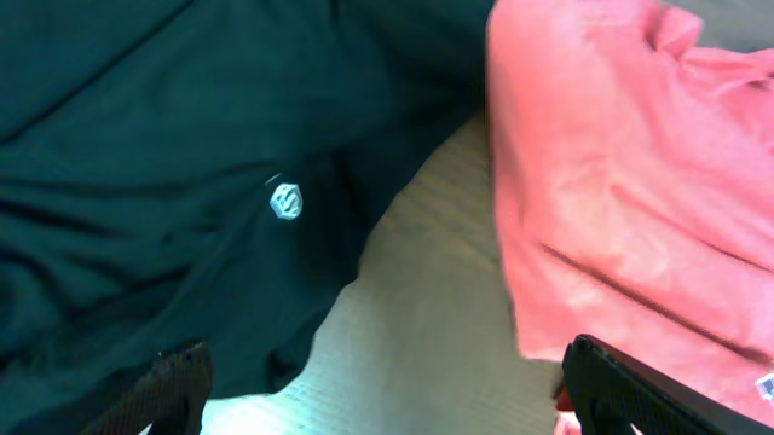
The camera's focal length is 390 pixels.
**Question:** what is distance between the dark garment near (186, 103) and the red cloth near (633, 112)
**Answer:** approx 304 mm

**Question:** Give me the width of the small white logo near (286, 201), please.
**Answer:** Something like 17 mm.

